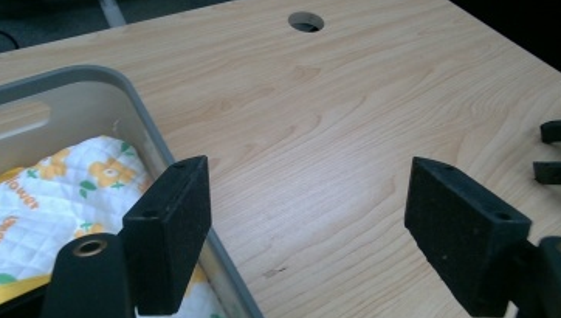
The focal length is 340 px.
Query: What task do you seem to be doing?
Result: I may be about to pick up or put down the flowery fabric in the bin, but it isn't certain.
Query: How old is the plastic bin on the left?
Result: I can't tell from the photo
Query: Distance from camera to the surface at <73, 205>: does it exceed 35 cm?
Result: No
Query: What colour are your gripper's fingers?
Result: Black
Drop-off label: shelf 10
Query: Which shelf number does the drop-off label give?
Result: Shelf 10
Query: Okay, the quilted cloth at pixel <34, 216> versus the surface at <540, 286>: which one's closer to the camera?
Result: The surface at <540, 286>
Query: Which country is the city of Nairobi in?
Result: Kenya
